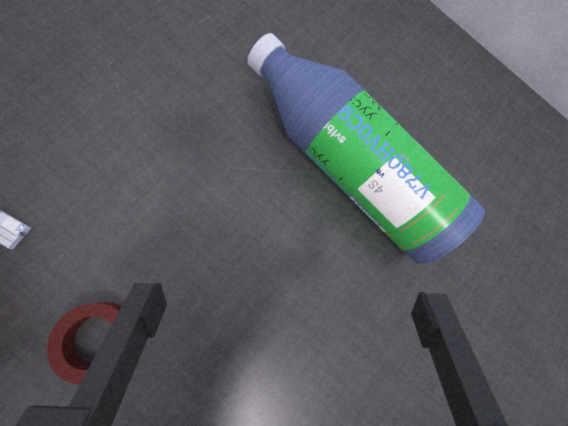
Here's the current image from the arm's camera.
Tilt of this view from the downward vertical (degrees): 17°
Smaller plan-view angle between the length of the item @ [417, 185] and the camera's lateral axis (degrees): 44°
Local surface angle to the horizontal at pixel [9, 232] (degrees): 0°
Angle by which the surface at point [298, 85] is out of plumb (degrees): 50°
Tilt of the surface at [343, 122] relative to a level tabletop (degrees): 26°
